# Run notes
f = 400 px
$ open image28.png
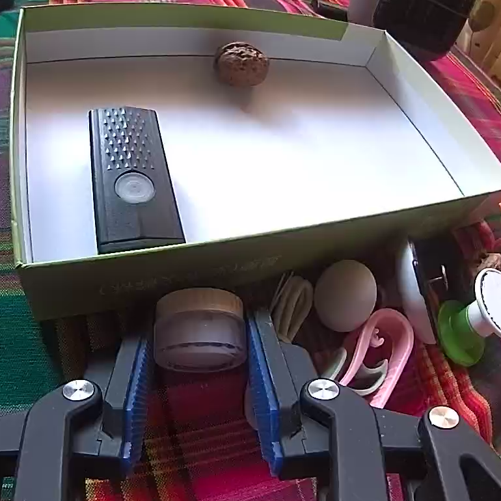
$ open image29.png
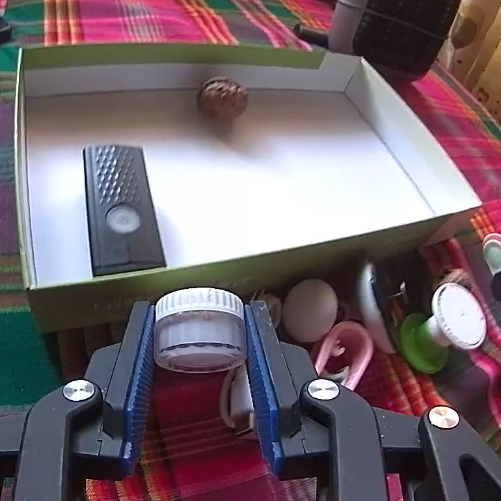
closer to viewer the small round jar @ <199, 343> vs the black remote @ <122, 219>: The small round jar
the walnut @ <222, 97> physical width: 0.03 m
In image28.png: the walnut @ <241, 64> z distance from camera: 0.20 m
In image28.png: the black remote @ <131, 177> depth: 0.13 m
